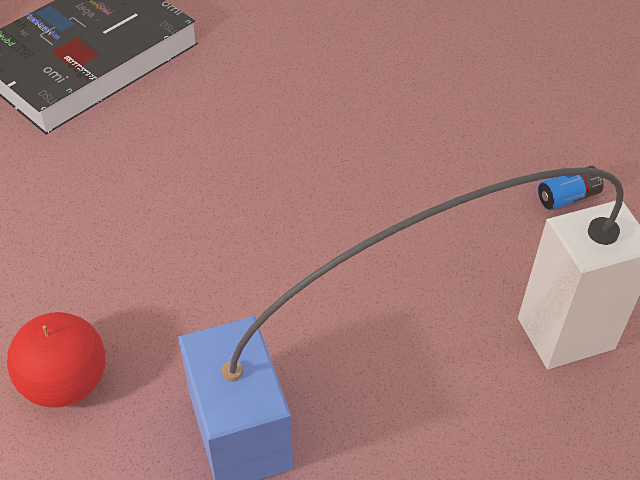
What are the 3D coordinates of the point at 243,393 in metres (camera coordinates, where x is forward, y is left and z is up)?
(0.614, 0.050, -0.100)

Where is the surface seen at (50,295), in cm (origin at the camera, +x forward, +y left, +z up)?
(76.2, 21.7, -4.5)

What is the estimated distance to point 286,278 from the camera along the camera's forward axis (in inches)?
30.50

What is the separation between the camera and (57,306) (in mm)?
756

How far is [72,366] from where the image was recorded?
658 millimetres

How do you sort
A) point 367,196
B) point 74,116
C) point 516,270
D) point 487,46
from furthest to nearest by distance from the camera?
point 487,46
point 74,116
point 367,196
point 516,270

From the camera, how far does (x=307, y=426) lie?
68.9cm

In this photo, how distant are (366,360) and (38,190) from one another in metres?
0.334

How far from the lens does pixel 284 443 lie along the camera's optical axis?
632 millimetres

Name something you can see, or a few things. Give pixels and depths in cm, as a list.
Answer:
- battery [568,189]: 80.8 cm

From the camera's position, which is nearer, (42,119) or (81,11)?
(42,119)

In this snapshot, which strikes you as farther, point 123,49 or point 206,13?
point 206,13

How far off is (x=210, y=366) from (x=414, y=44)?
1.555 ft

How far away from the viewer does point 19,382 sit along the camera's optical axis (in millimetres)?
661

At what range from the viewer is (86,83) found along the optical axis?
2.893 feet

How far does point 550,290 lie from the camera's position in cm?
67.8

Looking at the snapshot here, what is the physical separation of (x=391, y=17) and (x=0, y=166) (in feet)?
1.394

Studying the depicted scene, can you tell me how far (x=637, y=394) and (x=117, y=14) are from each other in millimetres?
608
